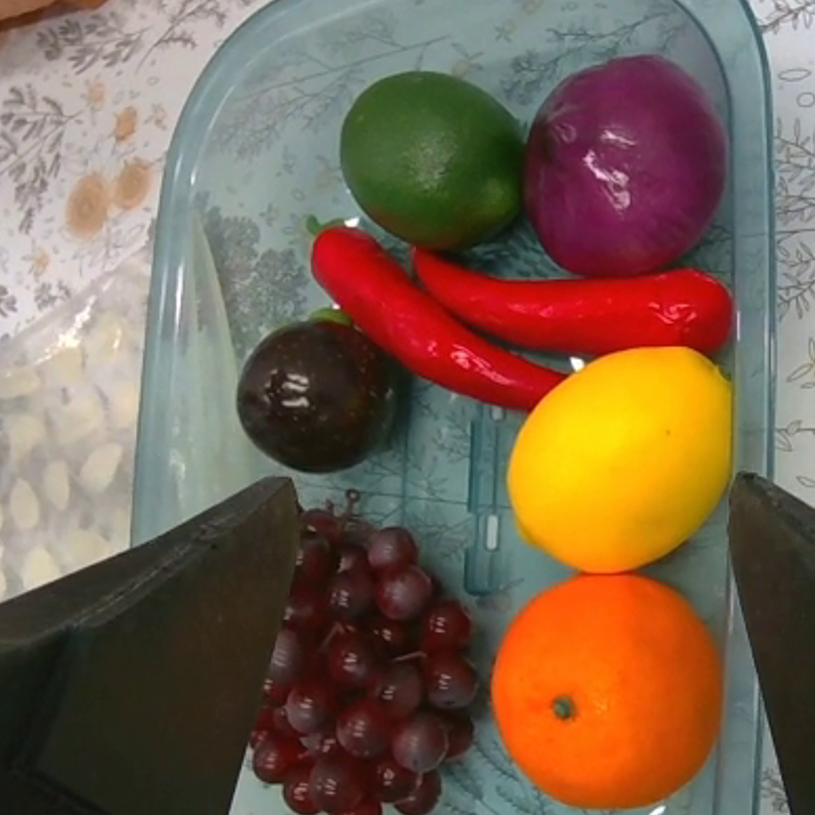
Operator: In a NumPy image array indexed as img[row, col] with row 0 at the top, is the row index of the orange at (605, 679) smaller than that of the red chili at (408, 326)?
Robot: no
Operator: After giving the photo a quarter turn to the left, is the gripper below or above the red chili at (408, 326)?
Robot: above
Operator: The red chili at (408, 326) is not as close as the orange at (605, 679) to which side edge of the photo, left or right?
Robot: right
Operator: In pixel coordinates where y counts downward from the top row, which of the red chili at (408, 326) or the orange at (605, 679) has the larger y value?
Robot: the orange
